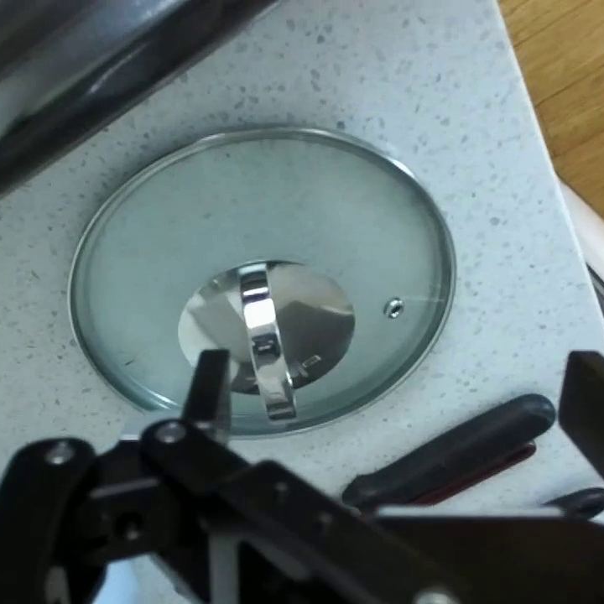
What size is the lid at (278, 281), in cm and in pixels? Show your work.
True size ~ 17.4 cm
Opposite edges: (70, 281), (453, 281)
Apparent size = 453 - 70 = 383 px
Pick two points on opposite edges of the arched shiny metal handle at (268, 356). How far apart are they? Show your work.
True size ~ 7.2 cm
Opposite edges: (249, 265), (282, 420)
Apparent size = sqrt((282 - 249)**2 + (420 - 265)**2) = 158 px
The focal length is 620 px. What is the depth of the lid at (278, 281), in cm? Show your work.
Depth = focal length * true size / apparent size = 620 * 17.4 / 383 = 28.2 cm
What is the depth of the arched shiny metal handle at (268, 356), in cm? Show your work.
Depth = focal length * true size / apparent size = 620 * 7.2 / 158 = 28.3 cm
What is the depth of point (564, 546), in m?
0.089
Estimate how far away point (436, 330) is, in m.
0.300
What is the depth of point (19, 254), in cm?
25.7
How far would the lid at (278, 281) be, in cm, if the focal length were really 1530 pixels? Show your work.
Depth = focal length * true size / apparent size = 1530 * 17.4 / 383 = 69.5 cm
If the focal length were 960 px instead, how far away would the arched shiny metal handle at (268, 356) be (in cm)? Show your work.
Depth = focal length * true size / apparent size = 960 * 7.2 / 158 = 43.7 cm
